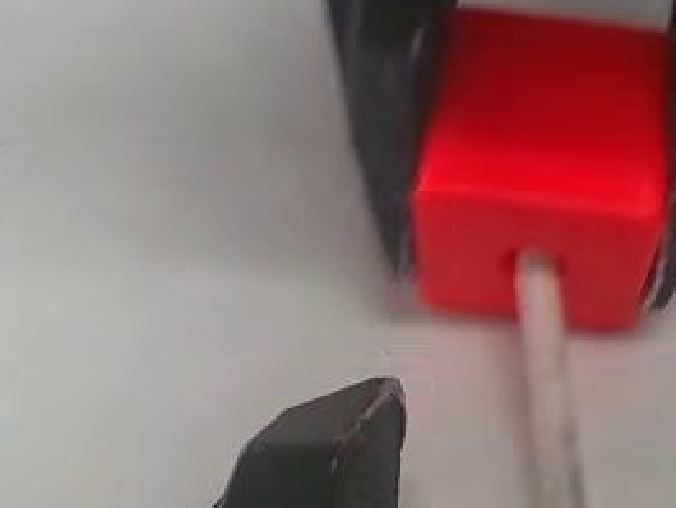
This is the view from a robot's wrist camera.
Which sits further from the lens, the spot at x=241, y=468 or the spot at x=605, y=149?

the spot at x=605, y=149

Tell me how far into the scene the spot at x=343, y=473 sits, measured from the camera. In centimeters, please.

7.4 cm

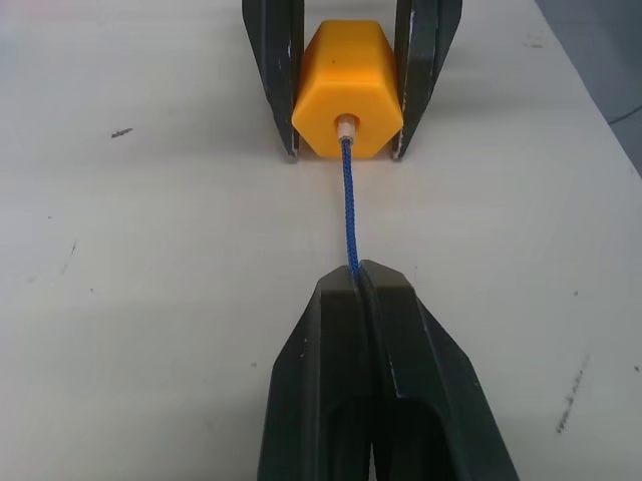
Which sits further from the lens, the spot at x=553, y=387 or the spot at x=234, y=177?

the spot at x=234, y=177

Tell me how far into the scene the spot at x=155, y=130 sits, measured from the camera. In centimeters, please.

14.5 cm

